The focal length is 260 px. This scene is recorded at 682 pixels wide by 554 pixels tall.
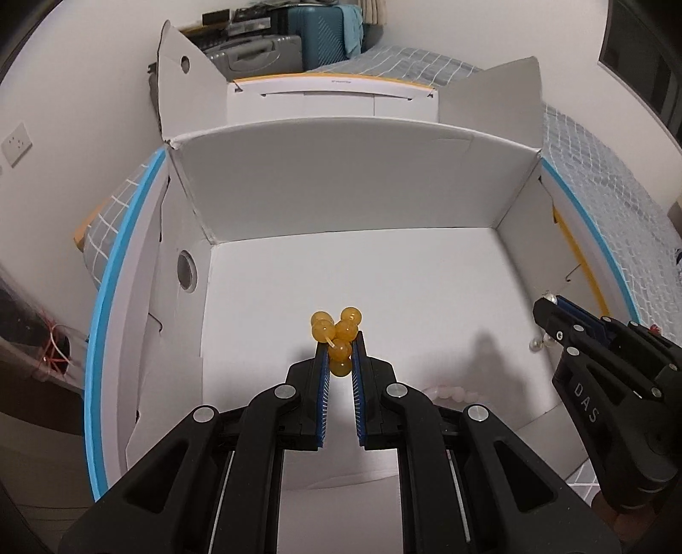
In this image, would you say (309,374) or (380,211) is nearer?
(309,374)

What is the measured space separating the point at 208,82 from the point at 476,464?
0.38 metres

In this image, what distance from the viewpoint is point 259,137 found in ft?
0.52

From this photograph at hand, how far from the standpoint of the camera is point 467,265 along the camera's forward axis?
0.25 m

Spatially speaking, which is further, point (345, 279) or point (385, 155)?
point (345, 279)

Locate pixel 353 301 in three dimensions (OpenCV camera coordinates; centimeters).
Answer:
(1.2, 1.8, 22.2)

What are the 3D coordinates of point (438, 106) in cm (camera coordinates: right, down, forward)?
(17.2, -30.1, 35.8)

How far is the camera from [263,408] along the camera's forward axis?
0.215ft

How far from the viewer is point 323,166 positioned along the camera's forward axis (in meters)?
0.19

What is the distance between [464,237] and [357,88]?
0.28 meters

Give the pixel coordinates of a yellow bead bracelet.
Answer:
(336, 333)

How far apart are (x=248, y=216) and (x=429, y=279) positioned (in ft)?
0.58

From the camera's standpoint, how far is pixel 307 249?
9.70 inches

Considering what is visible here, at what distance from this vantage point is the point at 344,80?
0.32m

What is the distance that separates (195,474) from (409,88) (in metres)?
0.49

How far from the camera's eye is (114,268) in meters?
0.09

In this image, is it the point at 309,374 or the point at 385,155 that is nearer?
the point at 309,374

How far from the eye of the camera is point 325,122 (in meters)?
0.16
